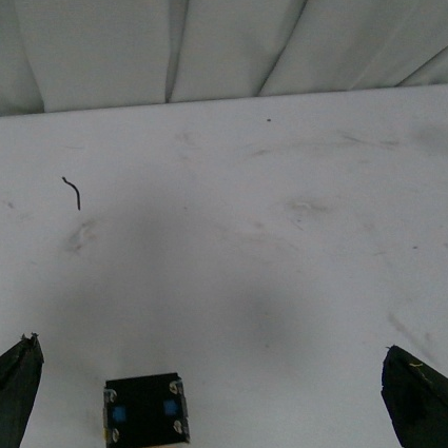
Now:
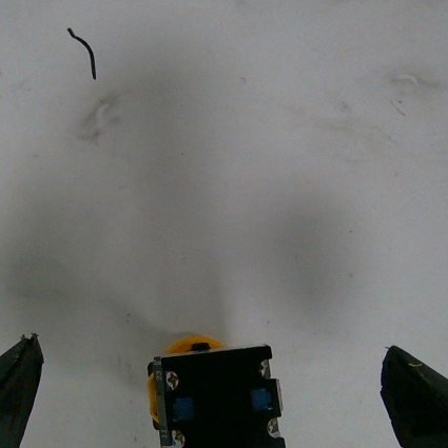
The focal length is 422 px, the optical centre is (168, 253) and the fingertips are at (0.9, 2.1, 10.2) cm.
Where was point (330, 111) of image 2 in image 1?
[248, 228]
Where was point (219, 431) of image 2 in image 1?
[142, 429]
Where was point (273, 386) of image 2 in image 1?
[179, 399]
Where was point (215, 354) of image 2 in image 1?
[142, 378]
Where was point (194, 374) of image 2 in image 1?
[127, 391]
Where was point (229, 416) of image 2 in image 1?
[149, 419]
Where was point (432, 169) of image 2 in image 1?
[325, 267]
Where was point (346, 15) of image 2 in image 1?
[257, 164]
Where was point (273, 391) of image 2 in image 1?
[178, 402]
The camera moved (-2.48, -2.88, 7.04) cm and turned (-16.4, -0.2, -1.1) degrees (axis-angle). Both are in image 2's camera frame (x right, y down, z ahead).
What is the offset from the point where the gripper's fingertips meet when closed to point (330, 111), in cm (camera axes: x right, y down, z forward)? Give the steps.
Same point in image 1: (248, 228)
Lens distortion: small
Without the rotation = (248, 228) rotated by (16.4, 0.2, 1.1) degrees = (256, 103)
Shift in x = 256 − 330 = -74 px
Pixels from centre = 256 − 168 = 88 px
Depth = (focal length × move right − pixels from centre × move ahead) ÷ shift = (422 × (-2.48) − 88 × 7.04) ÷ (-74) = (-1046.56 − 619.52) ÷ (-74) = -1666.08 ÷ (-74) = 22.5 cm
Right of the camera ≈ 8.8 cm
Down from the camera ≈ -7.7 cm
Offset = (right, down, depth) − fingertips = (8.8, -7.7, 22.5) − (0.9, 2.1, 10.2) = (7.9, -9.8, 12.3) cm
Would the fingertips close on that exact spot? no
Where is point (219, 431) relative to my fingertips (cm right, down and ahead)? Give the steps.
Same point in image 1: (142, 429)
Lens distortion: small
Without the rotation = (142, 429) rotated by (16.4, 0.2, 1.1) degrees = (143, 299)
Shift in y = 299 − 431 = -132 px
Pixels from centre = 299 − 253 = 46 px
Depth = (focal length × move down − pixels from centre × move ahead) ÷ shift = (422 × (-2.88) − 46 × 7.04) ÷ (-132) = (-1215.36 − 323.84) ÷ (-132) = -1539.2 ÷ (-132) = 11.7 cm
Right of the camera = (x − centre x) × depth ÷ focal length = (219 − 168) × 11.7 ÷ 422 = 1.4 cm
Down from the camera = (y − centre y) × depth ÷ focal length = (431 − 253) × 11.7 ÷ 422 = 4.9 cm
Offset = (right, down, depth) − fingertips = (1.4, 4.9, 11.7) − (0.9, 2.1, 10.2) = (0.5, 2.8, 1.5) cm
Would the fingertips close on that exact spot? no
